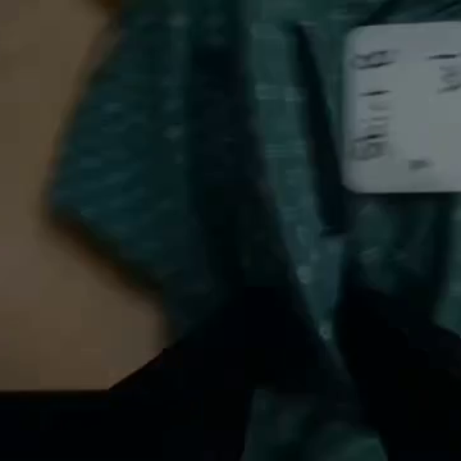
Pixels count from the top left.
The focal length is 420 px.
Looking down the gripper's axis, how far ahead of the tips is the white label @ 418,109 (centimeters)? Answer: 1.4
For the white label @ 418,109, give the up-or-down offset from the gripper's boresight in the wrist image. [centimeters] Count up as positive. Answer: 4.9
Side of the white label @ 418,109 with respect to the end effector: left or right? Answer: right
